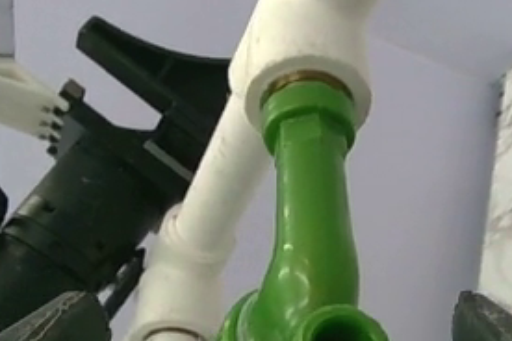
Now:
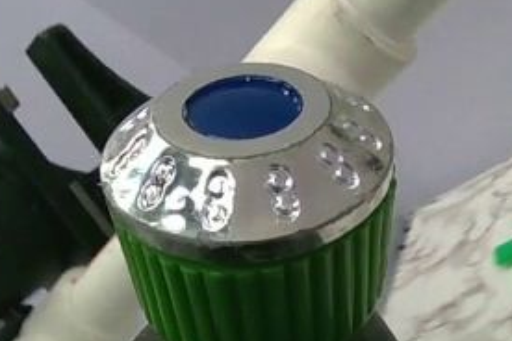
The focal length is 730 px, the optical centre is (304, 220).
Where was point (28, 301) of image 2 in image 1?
[141, 245]
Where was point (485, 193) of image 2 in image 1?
out of view
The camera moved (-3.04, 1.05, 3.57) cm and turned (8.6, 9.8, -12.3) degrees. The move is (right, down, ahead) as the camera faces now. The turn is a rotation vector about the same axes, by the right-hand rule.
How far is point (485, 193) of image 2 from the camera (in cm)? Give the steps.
Same point in image 1: out of view, so can't triangulate
Depth by eye ≈ 85.0 cm
